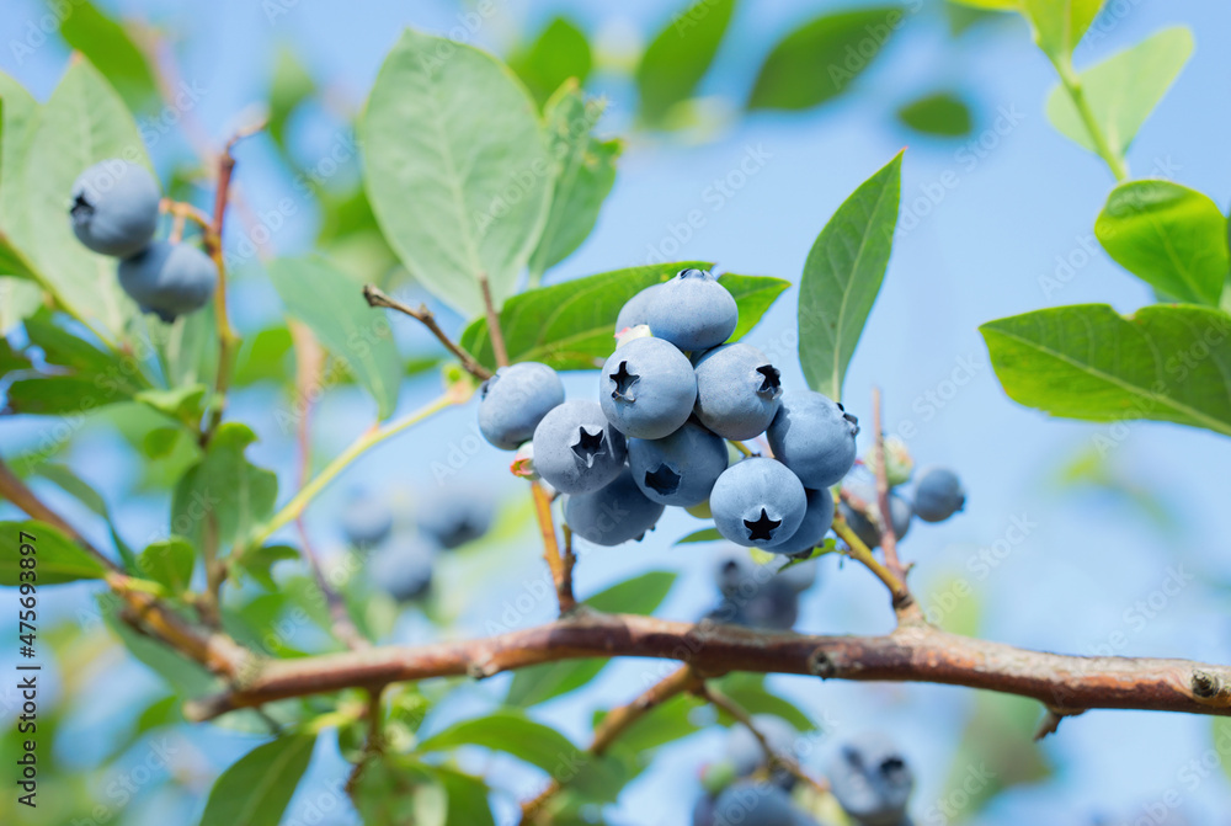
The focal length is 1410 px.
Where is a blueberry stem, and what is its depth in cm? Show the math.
Position in the image: (431, 325)
Opposite edges: (364, 284), (490, 374)
Apparent size = √((490 − 364)² + (374 − 284)²) = 155 px
Physical size ≈ 2.3 cm
Distance = focal length × physical size / apparent size = 1410 × 2.3 / 155 = 20.9 cm
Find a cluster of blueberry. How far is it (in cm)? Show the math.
Position in the image: (678, 429)
Opposite edges: (483, 392), (852, 462)
Apparent size = √((852 − 483)² + (462 − 392)²) = 376 px
Physical size ≈ 5.2 cm
Distance = focal length × physical size / apparent size = 1410 × 5.2 / 376 = 19.5 cm
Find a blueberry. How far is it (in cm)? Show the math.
Position in the image: (648, 388)
Opposite edges: (644, 339), (651, 437)
Apparent size = √((651 − 644)² + (437 − 339)²) = 98 px
Physical size ≈ 1.3 cm
Distance = focal length × physical size / apparent size = 1410 × 1.3 / 98 = 18.7 cm
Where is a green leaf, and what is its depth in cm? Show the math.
Position in the image: (592, 315)
Opposite edges: (462, 342), (784, 281)
Apparent size = √((784 − 462)² + (342 − 281)²) = 328 px
Physical size ≈ 5.4 cm
Distance = focal length × physical size / apparent size = 1410 × 5.4 / 328 = 23.2 cm
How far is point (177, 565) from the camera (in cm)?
25.7
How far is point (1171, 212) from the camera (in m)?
0.217
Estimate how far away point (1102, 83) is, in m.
0.258
